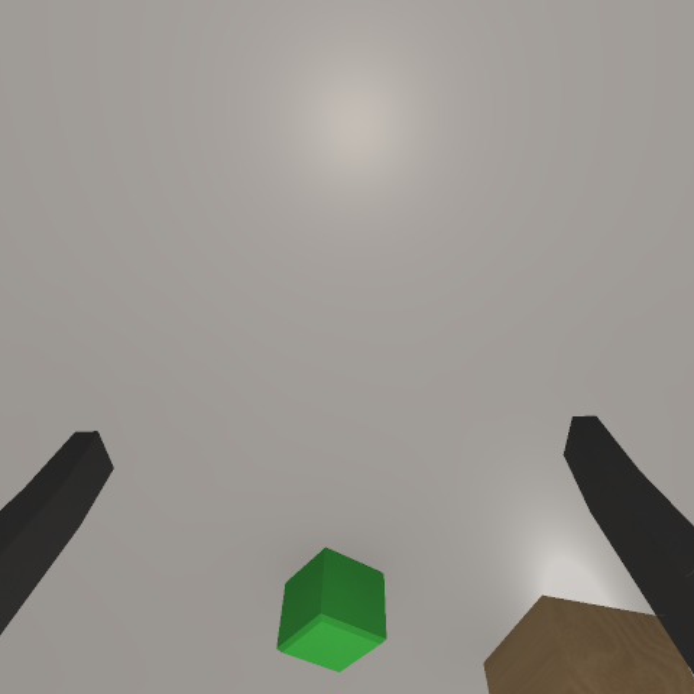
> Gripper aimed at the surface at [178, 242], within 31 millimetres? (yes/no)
no
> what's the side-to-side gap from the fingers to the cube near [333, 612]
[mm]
left by 3 millimetres
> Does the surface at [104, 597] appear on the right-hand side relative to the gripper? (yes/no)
no
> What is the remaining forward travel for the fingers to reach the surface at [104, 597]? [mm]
18 millimetres
